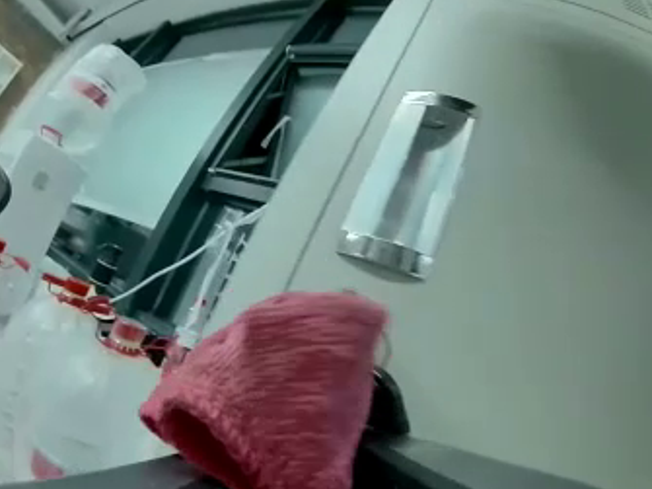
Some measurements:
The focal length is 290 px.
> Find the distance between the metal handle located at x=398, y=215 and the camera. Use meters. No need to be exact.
0.13
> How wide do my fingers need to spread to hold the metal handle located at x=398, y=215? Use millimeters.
42
